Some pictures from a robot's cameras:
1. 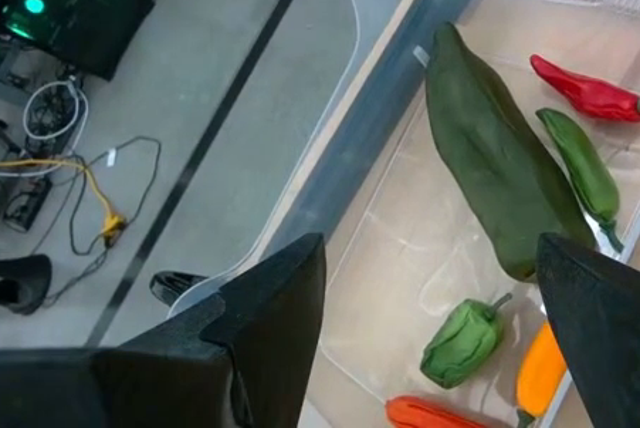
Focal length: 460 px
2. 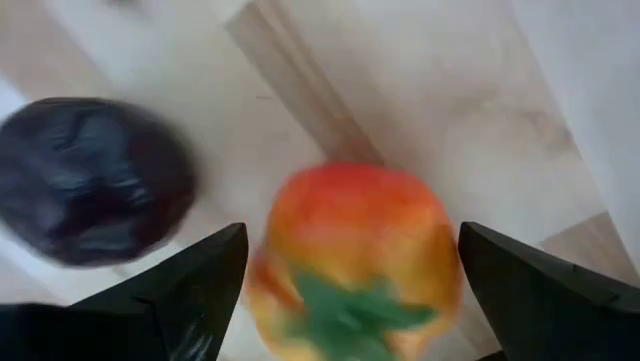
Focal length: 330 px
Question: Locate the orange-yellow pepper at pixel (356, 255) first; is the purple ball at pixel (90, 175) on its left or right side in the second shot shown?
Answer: Left

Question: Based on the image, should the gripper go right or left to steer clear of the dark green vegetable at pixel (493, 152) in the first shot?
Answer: Left

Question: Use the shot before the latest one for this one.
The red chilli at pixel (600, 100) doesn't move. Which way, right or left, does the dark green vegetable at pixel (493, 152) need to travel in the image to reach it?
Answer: Right

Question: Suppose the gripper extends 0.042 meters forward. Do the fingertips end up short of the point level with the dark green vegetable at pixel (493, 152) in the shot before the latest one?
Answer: Yes

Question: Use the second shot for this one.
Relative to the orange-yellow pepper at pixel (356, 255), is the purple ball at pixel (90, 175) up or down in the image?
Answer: Up

